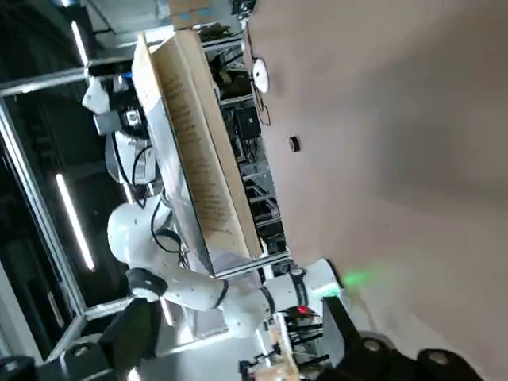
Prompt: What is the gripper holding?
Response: The gripper isn't holding anything.

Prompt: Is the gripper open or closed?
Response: Open

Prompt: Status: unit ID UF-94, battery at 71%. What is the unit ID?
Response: The unit ID is UF-94.

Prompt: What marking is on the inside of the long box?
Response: Rows of small dark marks

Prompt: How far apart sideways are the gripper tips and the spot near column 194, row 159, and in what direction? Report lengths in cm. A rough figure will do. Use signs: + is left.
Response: 5

